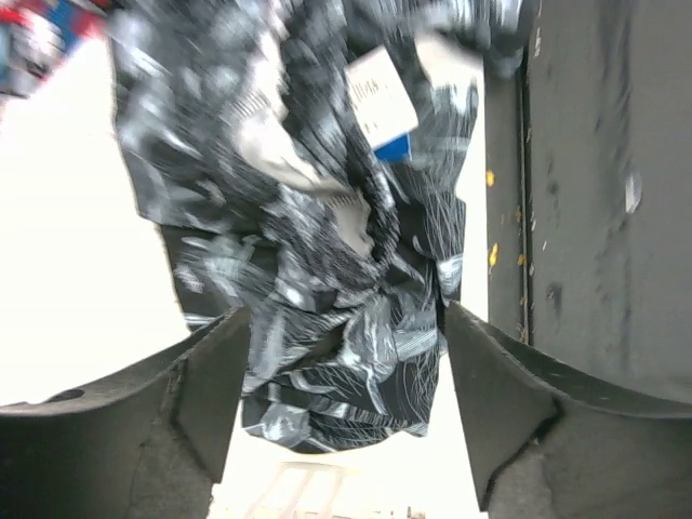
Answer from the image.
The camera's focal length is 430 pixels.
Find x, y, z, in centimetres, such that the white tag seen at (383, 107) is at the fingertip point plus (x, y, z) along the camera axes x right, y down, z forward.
[2.1, -11.3, 11.0]
